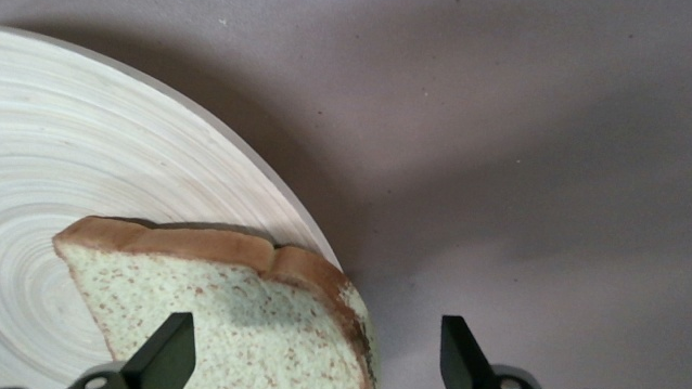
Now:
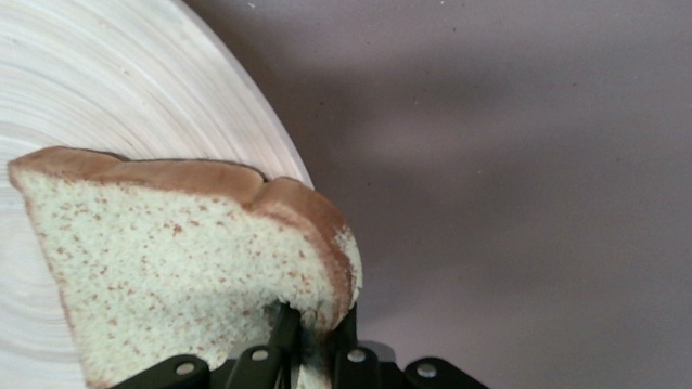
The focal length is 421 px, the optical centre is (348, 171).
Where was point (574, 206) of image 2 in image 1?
[652, 185]
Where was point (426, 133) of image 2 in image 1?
[445, 126]
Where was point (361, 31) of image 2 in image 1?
[347, 25]
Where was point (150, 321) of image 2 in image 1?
hidden
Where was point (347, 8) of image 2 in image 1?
[325, 1]
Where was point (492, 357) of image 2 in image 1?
[568, 359]
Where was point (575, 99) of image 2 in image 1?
[635, 53]
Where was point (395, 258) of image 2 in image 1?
[434, 265]
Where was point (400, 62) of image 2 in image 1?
[399, 51]
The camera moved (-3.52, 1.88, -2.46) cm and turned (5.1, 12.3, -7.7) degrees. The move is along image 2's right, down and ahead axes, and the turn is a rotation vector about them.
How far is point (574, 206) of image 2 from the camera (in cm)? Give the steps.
Same point in image 1: (652, 185)
Lens distortion: small
With the camera's turn undone = (652, 185) rotated by (-5.1, -12.3, 7.7) degrees = (527, 250)
Parallax in x = 527 - 574 = -47 px
Pixels from centre = 527 - 348 = 179 px
Depth = (focal length * move right - pixels from centre * move ahead) / parallax = (421 * (-3.52) - 179 * (-2.46)) / (-47) = (-1481.92 - (-440.34)) / (-47) = -1041.58 / (-47) = 22.2 cm
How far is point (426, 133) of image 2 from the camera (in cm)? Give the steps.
Same point in image 1: (445, 126)
Lens distortion: small
With the camera's turn undone = (445, 126) rotated by (-5.1, -12.3, 7.7) degrees = (355, 171)
Parallax in x = 355 - 426 = -71 px
Pixels from centre = 355 - 348 = 7 px
Depth = (focal length * move right - pixels from centre * move ahead) / parallax = (421 * (-3.52) - 7 * (-2.46)) / (-71) = (-1481.92 - (-17.22)) / (-71) = -1464.7 / (-71) = 20.6 cm
